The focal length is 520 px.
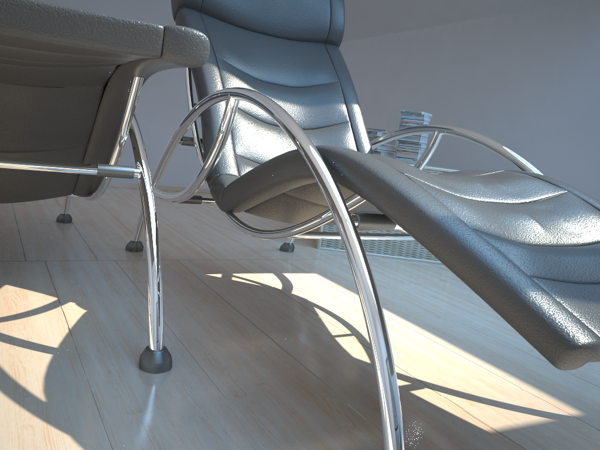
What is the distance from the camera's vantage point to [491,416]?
1.17m

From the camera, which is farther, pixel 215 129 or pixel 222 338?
pixel 215 129

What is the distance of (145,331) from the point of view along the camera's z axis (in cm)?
139

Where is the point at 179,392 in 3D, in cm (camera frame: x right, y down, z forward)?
(-25, 35, 109)

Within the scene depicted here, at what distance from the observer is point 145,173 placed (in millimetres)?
1321

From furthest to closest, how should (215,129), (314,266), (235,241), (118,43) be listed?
(235,241) → (314,266) → (215,129) → (118,43)

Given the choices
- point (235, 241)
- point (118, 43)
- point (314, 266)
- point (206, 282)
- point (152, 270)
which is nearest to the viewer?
point (118, 43)

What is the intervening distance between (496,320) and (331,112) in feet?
3.25

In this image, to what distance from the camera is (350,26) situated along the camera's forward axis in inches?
175

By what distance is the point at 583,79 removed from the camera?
9.29ft

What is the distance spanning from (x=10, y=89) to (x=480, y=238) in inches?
41.1

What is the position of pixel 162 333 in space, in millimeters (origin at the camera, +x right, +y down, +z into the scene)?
(-318, 250, 1201)

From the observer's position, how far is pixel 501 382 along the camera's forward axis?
4.46ft

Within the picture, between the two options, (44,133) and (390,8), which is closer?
(44,133)

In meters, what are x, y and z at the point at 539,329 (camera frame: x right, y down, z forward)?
(0.32, 0.14, 0.68)

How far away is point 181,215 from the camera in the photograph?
3280 millimetres

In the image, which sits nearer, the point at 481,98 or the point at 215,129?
the point at 215,129

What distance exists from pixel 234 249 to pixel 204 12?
3.54 ft

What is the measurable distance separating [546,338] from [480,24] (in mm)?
3252

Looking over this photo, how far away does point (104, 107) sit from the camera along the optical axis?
1335 millimetres

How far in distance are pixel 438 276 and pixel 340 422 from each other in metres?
1.57

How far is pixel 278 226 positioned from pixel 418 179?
2.38 metres

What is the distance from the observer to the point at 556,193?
4.08ft
